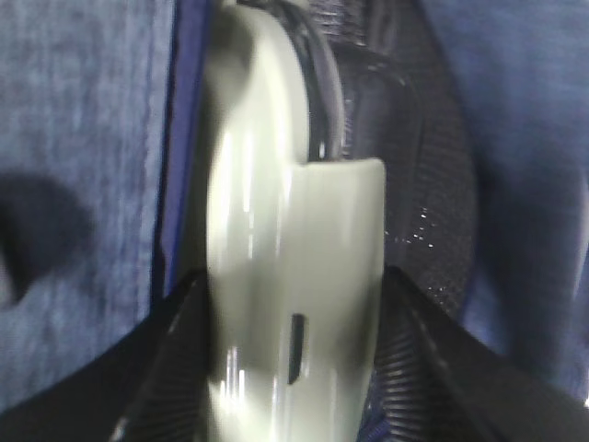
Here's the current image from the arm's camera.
camera range to point (316, 408): 0.117m.
point (151, 387) depth (from camera): 0.072m.
point (237, 266) depth from viewpoint: 0.112m.
point (236, 22) camera range: 0.104m.
sensor-to-point (230, 200) distance: 0.110m.
range to point (400, 337): 0.096m.
camera depth of point (247, 84): 0.103m.
